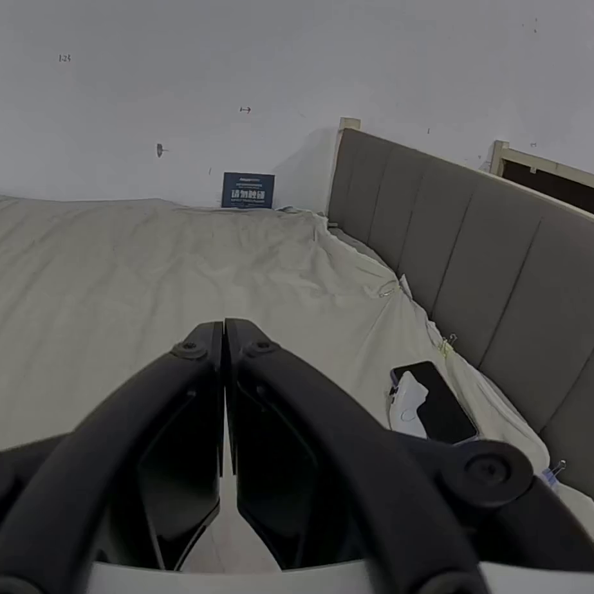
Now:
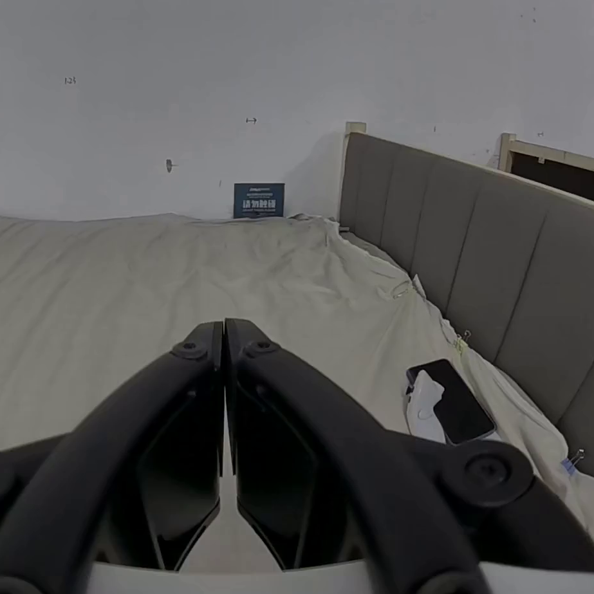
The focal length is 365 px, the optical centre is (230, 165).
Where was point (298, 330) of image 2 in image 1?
[282, 323]
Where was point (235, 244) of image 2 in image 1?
[222, 233]
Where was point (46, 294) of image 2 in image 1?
[28, 273]
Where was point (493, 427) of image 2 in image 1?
[476, 432]
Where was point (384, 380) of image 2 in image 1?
[368, 379]
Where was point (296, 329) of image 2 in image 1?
[280, 322]
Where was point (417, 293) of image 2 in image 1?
[404, 293]
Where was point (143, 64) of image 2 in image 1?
[140, 46]
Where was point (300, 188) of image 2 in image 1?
[290, 180]
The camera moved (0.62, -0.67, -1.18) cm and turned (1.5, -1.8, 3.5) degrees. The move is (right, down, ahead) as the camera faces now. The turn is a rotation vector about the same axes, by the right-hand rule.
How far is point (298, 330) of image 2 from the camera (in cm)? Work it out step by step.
Match in image 1: (282, 323)
Lens distortion: too large to triangulate
Estimated depth ≈ 59.6 cm
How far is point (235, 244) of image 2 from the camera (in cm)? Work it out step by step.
Match in image 1: (222, 233)
Lens distortion: small
Without the rotation = (222, 233) rotated by (-1.5, 1.8, -3.5) degrees = (238, 243)
Shift in x = 238 − 235 = 3 px, too small to triangulate
Estimated depth ≈ 96.8 cm
